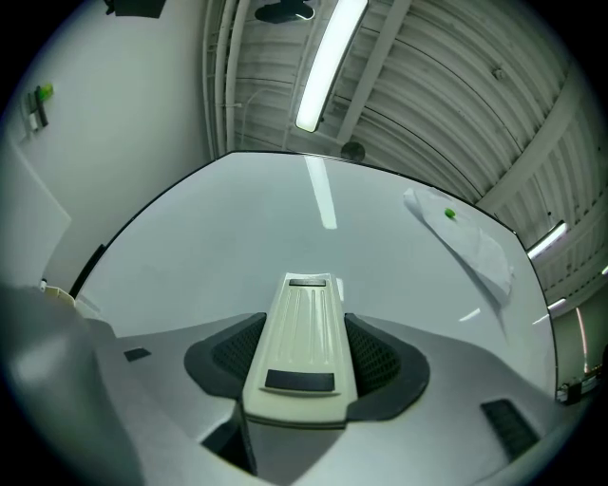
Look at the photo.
Query: Compute the depth of point (323, 315) in camera coordinates.
Result: 102 millimeters
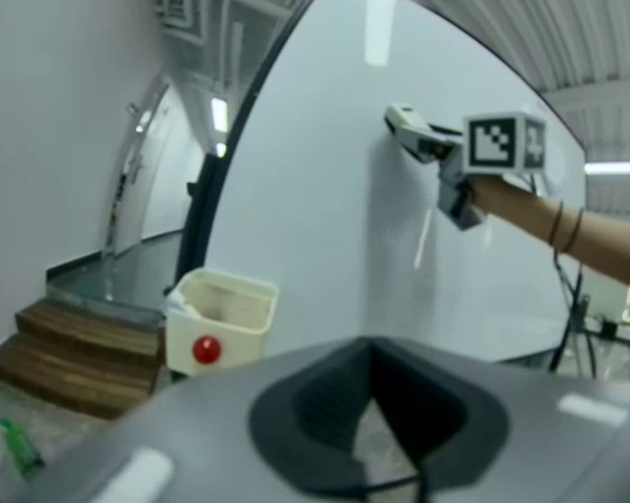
Query: Compute the depth of point (366, 306) in camera coordinates.
Result: 358 millimeters
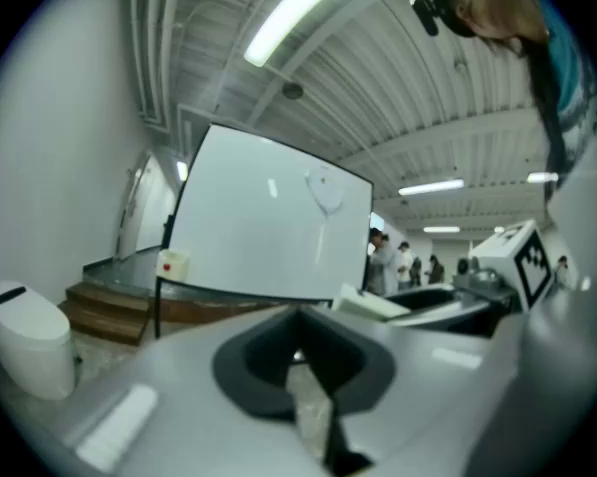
Query: Compute the depth of point (338, 96) in camera coordinates.
Result: 1338 millimeters
